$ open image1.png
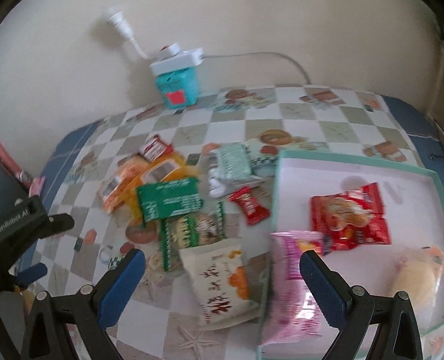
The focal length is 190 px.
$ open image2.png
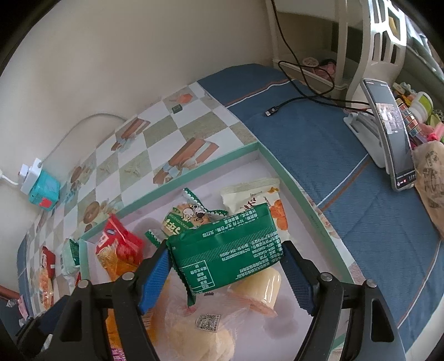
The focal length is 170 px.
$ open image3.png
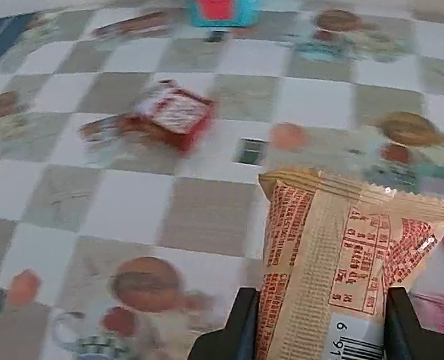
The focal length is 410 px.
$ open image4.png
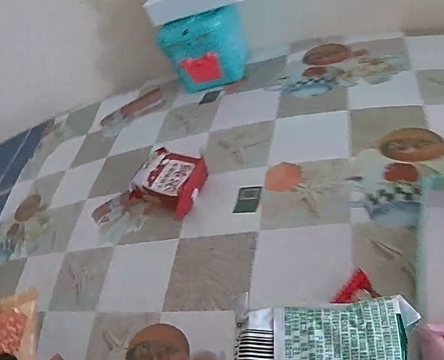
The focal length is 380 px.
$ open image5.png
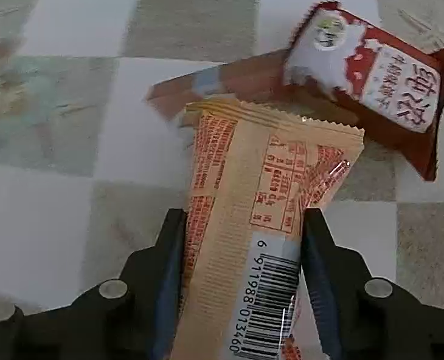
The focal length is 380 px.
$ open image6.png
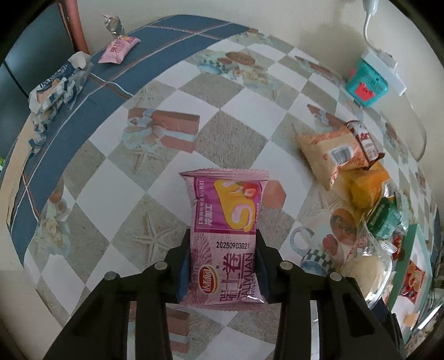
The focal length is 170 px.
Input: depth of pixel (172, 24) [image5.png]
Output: approximately 176 mm
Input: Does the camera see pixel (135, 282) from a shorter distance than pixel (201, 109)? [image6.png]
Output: yes
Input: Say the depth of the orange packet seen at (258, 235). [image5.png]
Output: approximately 108 mm
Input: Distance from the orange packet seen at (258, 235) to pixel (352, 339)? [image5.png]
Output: approximately 45 mm
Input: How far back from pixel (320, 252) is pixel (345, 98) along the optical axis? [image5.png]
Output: approximately 45 mm
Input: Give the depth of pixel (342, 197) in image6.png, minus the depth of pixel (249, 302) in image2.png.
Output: 62 mm
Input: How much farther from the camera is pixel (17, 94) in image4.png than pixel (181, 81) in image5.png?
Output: 409 mm
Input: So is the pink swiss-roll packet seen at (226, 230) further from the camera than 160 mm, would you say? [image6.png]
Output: no
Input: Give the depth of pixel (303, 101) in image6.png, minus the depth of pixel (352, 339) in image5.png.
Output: 137 mm
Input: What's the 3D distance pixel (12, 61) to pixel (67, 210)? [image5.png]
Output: approximately 93 mm
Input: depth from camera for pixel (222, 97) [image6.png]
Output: approximately 190 mm
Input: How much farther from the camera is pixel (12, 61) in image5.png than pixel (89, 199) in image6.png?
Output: 37 mm
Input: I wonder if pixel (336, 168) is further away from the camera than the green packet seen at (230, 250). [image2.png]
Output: yes
